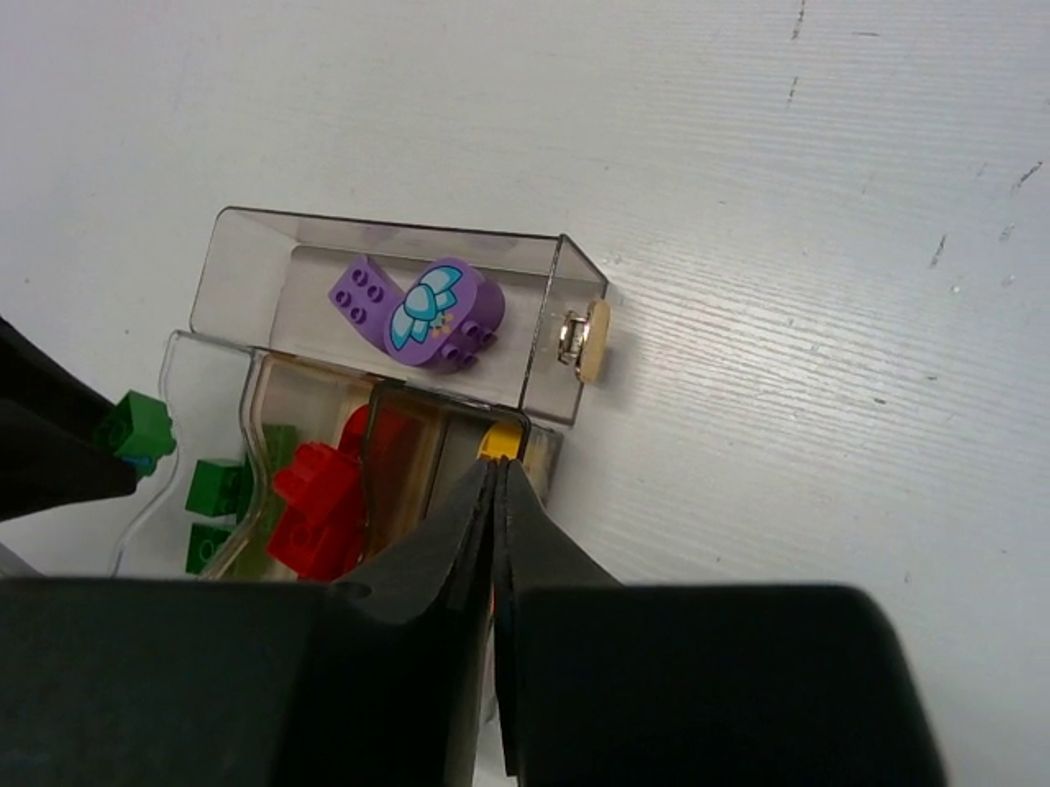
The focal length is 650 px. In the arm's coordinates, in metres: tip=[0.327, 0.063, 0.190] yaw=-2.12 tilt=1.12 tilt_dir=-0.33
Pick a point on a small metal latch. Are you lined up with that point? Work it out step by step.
Small metal latch: pixel (581, 343)
Where the gripper would land if lowered straight down: (661, 502)
Offset right in the image ≈ -0.024 m
Offset up in the image ≈ 0.068 m
Image right, in the arm's axes = (cos(yaw), sin(yaw)) = (cos(-2.12), sin(-2.12)) = (-0.522, -0.853)
Image up, in the arm's axes = (-sin(yaw), cos(yaw)) = (0.853, -0.522)
Move = offset right × image right + offset up × image up = -0.024 × (-0.522, -0.853) + 0.068 × (0.853, -0.522) = (0.071, -0.015) m
Target = tip + move = (0.327, 0.063) + (0.071, -0.015) = (0.398, 0.048) m
Length of the move = √(0.071² + (-0.015)²) = 0.073 m
Lined up (within 0.02 m)? 0.073 ≥ 0.02, so no
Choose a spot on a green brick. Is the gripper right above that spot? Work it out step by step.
Green brick: pixel (133, 433)
Where the gripper would land if lowered straight down: (661, 502)
Offset right in the image ≈ -0.227 m
Offset up in the image ≈ 0.029 m
Image right, in the arm's axes = (cos(yaw), sin(yaw)) = (cos(-2.12), sin(-2.12)) = (-0.522, -0.853)
Image up, in the arm's axes = (-sin(yaw), cos(yaw)) = (0.853, -0.522)
Move = offset right × image right + offset up × image up = -0.227 × (-0.522, -0.853) + 0.029 × (0.853, -0.522) = (0.143, 0.178) m
Target = tip + move = (0.327, 0.063) + (0.143, 0.178) = (0.470, 0.241) m
Length of the move = √(0.143² + 0.178²) = 0.228 m
Lined up (within 0.02 m)? 0.228 ≥ 0.02, so no
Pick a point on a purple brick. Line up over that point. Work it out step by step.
Purple brick: pixel (366, 295)
Where the gripper would land if lowered straight down: (661, 502)
Offset right in the image ≈ -0.158 m
Offset up in the image ≈ 0.115 m
Image right, in the arm's axes = (cos(yaw), sin(yaw)) = (cos(-2.12), sin(-2.12)) = (-0.522, -0.853)
Image up, in the arm's axes = (-sin(yaw), cos(yaw)) = (0.853, -0.522)
Move = offset right × image right + offset up × image up = -0.158 × (-0.522, -0.853) + 0.115 × (0.853, -0.522) = (0.181, 0.075) m
Target = tip + move = (0.327, 0.063) + (0.181, 0.075) = (0.508, 0.138) m
Length of the move = √(0.181² + 0.075²) = 0.196 m
Lined up to begin with (within 0.02 m)? 0.196 ≥ 0.02, so no
